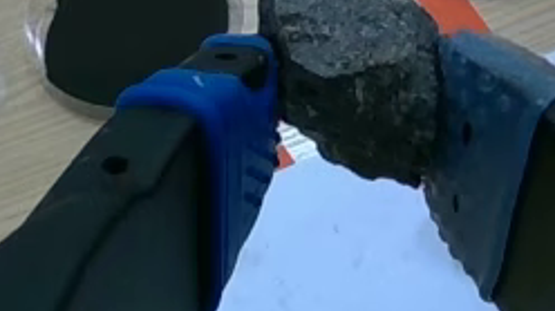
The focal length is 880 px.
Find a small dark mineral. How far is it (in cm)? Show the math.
Location: (354, 45)
Edges: (280, 72), (437, 72)
Size in the image = 437 − 280 = 157 px
Real size ≈ 2.4 cm
Distance = focal length × real size / size in the image = 880 × 2.4 / 157 = 13.5 cm
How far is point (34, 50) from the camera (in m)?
0.35
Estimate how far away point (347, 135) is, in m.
0.14
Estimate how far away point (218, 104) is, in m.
0.11
